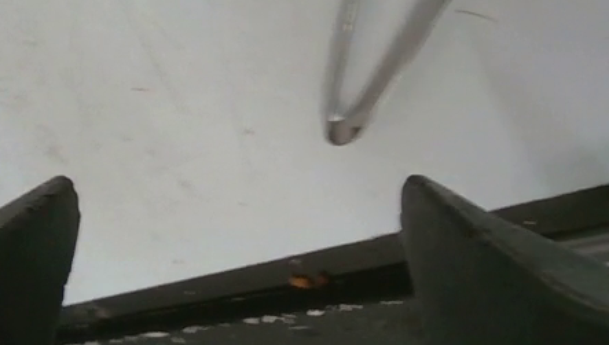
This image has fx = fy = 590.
### So which is further, the surface at 101,109 or the surface at 73,283? Tell me briefly.
The surface at 73,283, by depth.

### Can you tell how far the surface at 602,202 is from the camera? Tell me briefly.
242 mm.

### For the log: distance between the surface at 602,202 and the surface at 492,261? Tell me briefly.
Somewhere around 165 mm.

### So how far away from us is the surface at 606,235 in this picture? Answer in a sentence.
That's 250 mm.

### Tell me how far into the scene the surface at 492,261 sits, measured from the camera. Tell me briefly.
Around 100 mm.

### So how far away from us is the surface at 436,205 in this picture? Answer in a sentence.
It's about 127 mm away.

### Give me the direct distance from the surface at 549,117 to the surface at 606,235. Tell me briefly.
Approximately 58 mm.

